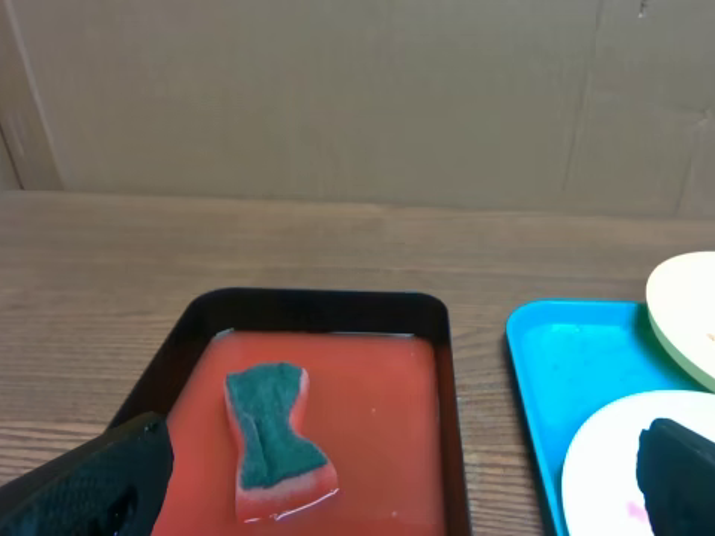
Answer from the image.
What lateral and vertical jog brings the TCP onto the line toward the sponge near (x=288, y=477)? Measure in inches.

2.3 left, 5.0 down

